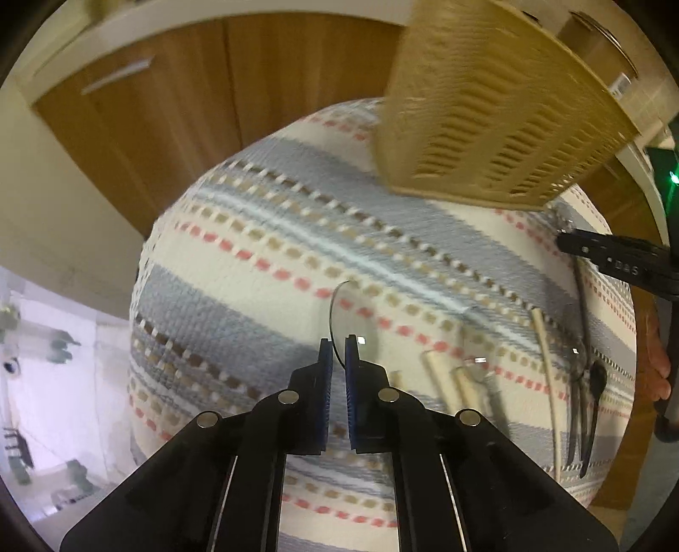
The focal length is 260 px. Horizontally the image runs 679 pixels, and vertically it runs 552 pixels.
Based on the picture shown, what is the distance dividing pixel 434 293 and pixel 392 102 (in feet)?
0.411

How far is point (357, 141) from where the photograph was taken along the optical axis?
7.23 inches

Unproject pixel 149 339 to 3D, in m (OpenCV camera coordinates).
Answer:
(-0.118, 0.036, 0.128)

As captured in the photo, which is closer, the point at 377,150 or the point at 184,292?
the point at 184,292

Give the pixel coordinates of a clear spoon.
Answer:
(339, 325)

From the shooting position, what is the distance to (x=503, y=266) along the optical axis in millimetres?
172

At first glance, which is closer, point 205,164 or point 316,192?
point 316,192

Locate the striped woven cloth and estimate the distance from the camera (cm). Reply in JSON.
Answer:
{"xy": [262, 237], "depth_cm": 15.3}

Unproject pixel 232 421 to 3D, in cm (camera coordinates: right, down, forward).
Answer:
(-3.2, 4.2, 6.6)

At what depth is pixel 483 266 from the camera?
16.9 cm

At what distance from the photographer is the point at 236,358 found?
0.134m

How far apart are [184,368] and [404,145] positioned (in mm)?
183

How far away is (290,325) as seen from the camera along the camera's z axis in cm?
14.3

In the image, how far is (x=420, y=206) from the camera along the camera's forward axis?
17.5cm

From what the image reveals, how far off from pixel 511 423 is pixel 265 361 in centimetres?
17.9

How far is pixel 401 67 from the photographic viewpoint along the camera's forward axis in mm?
110

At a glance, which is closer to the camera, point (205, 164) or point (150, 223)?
point (205, 164)

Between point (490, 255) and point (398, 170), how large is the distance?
0.093 meters

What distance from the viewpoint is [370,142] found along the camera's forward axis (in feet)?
0.605
